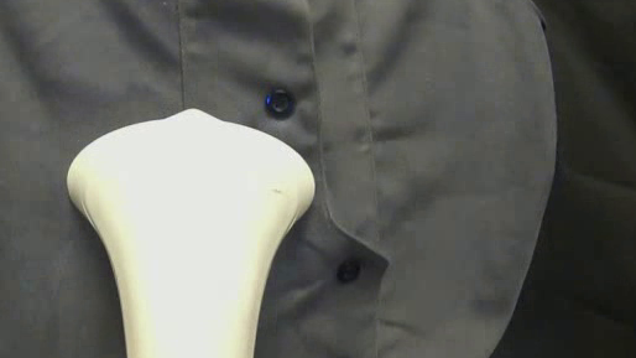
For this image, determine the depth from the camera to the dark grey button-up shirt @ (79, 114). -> Roughly 6.7 inches
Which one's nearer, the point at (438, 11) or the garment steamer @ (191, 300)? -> The garment steamer @ (191, 300)
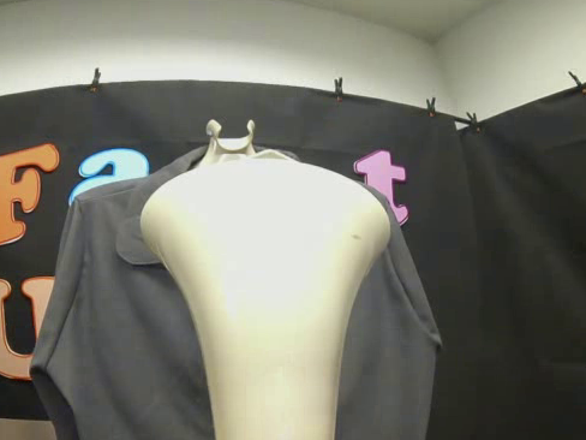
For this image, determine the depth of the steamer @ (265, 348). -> Roughly 4.2 inches
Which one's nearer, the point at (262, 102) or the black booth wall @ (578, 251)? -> The black booth wall @ (578, 251)
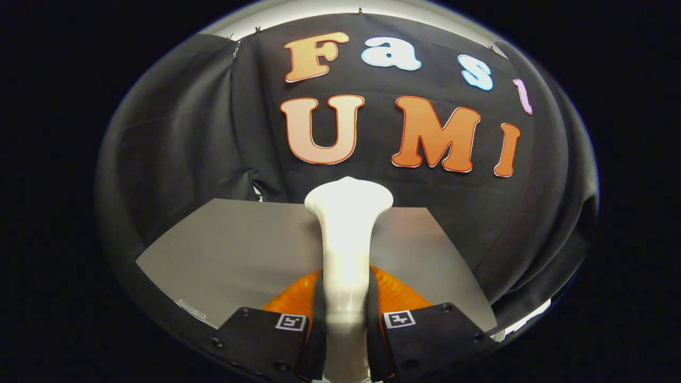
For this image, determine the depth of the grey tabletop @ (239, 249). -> Roughly 8.4 inches
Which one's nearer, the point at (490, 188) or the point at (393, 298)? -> The point at (393, 298)
